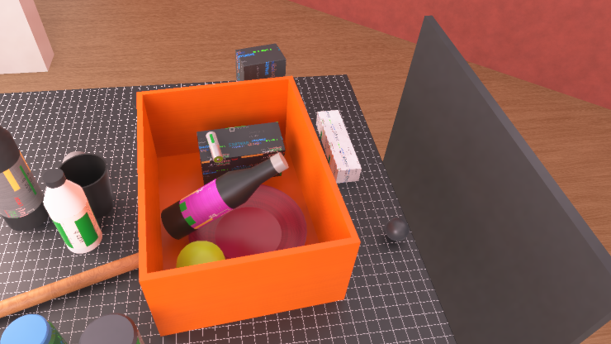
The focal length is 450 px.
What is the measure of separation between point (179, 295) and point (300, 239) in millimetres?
257

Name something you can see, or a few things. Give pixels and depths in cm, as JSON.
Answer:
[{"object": "battery", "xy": [214, 147], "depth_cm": 80.1}, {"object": "box", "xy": [338, 146], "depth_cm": 94.8}]

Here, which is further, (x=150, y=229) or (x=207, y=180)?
(x=207, y=180)

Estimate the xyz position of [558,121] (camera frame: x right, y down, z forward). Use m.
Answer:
(1.344, -0.267, 2.461)

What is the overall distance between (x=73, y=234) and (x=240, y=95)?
0.39 metres

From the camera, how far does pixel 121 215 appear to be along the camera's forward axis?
0.83 meters

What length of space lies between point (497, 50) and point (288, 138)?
2.17m

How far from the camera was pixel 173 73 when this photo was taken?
2.52 meters

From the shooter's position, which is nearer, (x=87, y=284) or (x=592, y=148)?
(x=87, y=284)

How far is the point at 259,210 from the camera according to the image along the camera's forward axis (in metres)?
0.86

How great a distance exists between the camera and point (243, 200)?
74.0 centimetres

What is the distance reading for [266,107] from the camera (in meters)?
0.92

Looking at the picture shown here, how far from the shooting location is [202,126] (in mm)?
909

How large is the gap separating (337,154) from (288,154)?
0.363 feet

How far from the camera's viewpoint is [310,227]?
2.775 ft

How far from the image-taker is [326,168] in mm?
723

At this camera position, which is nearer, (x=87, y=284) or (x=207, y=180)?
(x=87, y=284)

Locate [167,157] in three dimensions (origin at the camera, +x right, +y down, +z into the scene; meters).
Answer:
(-0.296, -0.031, 0.940)
